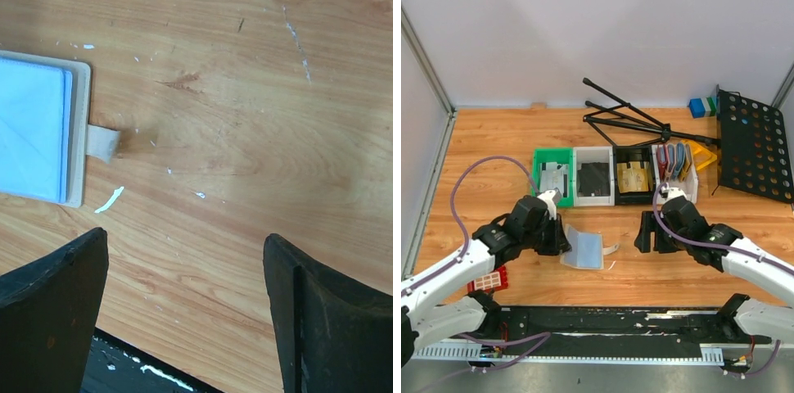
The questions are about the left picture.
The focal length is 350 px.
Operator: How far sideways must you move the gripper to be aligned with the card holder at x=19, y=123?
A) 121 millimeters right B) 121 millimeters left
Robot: B
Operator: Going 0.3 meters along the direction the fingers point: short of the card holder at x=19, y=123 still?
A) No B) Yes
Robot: A
